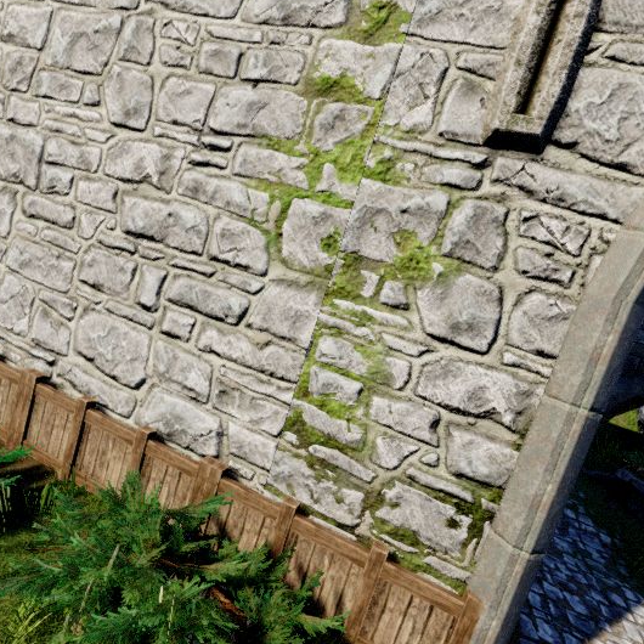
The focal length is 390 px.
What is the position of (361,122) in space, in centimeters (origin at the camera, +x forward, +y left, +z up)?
(412, -41, 207)

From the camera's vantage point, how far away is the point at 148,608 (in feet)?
8.10

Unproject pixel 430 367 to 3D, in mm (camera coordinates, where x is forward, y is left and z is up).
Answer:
(3841, -1069, -456)

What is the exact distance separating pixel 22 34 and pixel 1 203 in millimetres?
2399

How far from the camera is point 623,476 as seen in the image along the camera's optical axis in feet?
36.2

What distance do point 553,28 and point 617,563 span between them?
366 inches

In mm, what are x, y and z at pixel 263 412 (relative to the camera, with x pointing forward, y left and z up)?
(4414, 680, -1045)

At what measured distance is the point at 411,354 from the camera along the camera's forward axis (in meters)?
3.90

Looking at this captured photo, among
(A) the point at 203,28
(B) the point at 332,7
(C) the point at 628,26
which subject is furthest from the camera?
(A) the point at 203,28

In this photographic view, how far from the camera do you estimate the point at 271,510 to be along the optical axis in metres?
4.14

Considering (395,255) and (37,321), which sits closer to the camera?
(395,255)

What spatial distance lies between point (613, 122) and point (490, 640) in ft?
15.3

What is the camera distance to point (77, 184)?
5.29 metres

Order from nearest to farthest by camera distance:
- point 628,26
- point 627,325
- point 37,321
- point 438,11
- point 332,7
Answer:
point 627,325, point 628,26, point 438,11, point 332,7, point 37,321

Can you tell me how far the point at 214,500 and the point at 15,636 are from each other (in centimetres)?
182

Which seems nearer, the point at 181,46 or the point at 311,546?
the point at 311,546

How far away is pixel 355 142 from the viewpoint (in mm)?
4136

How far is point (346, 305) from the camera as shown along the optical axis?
4102mm

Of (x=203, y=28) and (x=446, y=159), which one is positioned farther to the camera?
(x=203, y=28)

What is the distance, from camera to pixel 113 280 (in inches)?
200

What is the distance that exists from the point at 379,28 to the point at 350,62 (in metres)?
0.41

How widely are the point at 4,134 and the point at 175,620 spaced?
22.4 feet

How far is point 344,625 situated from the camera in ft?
12.6
